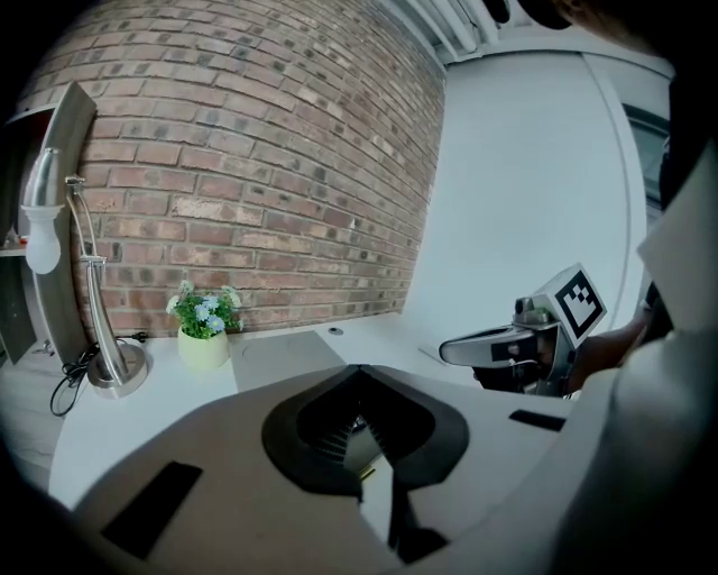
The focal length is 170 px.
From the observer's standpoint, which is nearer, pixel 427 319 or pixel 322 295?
pixel 322 295

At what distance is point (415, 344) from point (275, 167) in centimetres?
78.5

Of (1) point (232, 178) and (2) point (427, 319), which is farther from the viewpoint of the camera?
(2) point (427, 319)

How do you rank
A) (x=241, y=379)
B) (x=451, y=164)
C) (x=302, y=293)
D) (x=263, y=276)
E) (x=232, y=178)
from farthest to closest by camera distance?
1. (x=451, y=164)
2. (x=302, y=293)
3. (x=263, y=276)
4. (x=232, y=178)
5. (x=241, y=379)

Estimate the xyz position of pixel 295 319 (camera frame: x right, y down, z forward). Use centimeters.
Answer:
(-21.9, 12.2, 57.7)

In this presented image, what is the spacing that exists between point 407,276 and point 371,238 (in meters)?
0.396

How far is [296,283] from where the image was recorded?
21.34 inches

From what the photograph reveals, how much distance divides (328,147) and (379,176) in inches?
9.87

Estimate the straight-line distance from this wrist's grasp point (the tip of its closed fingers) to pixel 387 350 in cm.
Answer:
50.5

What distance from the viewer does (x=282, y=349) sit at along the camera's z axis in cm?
37.8

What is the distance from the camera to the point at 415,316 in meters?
1.001

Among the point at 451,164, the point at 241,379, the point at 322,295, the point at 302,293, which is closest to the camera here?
the point at 241,379

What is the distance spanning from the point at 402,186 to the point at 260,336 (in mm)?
847

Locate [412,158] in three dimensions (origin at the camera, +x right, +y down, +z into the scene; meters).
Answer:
(0.274, -0.629, 0.707)

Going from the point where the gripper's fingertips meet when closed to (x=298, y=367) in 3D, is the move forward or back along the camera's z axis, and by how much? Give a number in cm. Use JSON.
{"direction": "forward", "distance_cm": 22.6}

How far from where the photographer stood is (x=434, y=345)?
67.8cm

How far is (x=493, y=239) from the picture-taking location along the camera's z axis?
27.37 inches

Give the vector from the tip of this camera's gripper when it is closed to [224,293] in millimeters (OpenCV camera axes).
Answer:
(-319, -34, 230)

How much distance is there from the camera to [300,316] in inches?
23.07

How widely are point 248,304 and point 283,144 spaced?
1.559ft

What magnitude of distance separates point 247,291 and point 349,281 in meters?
0.382

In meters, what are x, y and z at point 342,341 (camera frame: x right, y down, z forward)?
(-0.050, 0.196, 0.567)

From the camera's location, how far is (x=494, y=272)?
698 millimetres

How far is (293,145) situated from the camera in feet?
1.271

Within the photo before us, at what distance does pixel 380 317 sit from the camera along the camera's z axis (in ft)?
2.844

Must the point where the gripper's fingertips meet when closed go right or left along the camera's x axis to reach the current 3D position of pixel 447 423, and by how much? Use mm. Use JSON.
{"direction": "right", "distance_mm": 22}
